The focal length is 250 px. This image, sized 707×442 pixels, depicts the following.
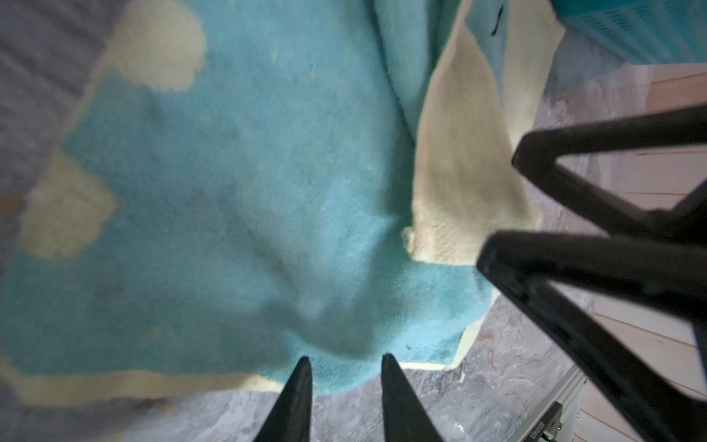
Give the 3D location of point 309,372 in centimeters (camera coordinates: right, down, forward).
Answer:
(-1.3, 4.7, 8.6)

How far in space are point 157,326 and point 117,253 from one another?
0.078 ft

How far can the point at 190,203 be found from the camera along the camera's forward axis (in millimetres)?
74

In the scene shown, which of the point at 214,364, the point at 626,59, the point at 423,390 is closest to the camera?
the point at 214,364

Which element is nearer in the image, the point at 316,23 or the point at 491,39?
the point at 316,23

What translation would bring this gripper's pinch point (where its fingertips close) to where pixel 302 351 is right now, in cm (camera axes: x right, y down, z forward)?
(-1.8, -0.2, 1.0)

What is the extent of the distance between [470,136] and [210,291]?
11.9 centimetres

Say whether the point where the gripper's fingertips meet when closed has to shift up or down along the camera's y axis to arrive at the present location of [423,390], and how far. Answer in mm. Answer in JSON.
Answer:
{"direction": "down", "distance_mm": 61}

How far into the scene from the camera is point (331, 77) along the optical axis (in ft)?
0.28

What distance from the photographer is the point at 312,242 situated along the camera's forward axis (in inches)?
3.78

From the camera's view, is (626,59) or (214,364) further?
(626,59)

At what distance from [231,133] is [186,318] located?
5.7 centimetres

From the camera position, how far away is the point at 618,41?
0.766ft

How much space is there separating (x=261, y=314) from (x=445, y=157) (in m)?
0.09

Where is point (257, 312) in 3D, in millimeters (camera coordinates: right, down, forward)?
(-34, 30, 93)

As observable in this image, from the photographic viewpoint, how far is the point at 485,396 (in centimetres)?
25.1

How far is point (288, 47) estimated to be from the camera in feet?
0.25

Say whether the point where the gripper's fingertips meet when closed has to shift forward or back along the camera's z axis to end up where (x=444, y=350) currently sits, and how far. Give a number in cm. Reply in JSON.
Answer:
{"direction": "forward", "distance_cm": 6.6}

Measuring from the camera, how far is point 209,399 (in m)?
0.10

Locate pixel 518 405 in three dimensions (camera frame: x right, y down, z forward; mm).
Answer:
(221, 214, 317)

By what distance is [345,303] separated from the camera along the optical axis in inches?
4.34

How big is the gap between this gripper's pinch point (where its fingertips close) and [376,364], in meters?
0.03

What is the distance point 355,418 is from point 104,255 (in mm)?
143

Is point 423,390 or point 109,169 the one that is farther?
point 423,390

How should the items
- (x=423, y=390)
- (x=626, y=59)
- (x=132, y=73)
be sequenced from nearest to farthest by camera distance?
1. (x=132, y=73)
2. (x=423, y=390)
3. (x=626, y=59)

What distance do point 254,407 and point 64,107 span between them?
114mm

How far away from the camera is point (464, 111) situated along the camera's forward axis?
4.24 inches
